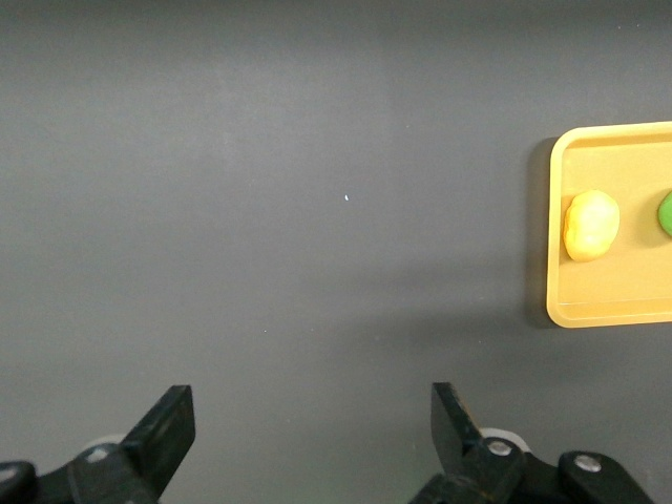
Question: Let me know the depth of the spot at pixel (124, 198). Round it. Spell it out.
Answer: Fifty-four centimetres

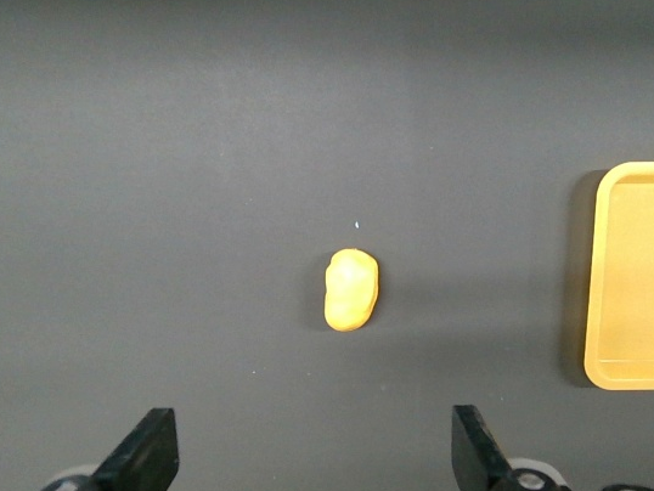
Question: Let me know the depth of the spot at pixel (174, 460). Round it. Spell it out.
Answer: Fifteen centimetres

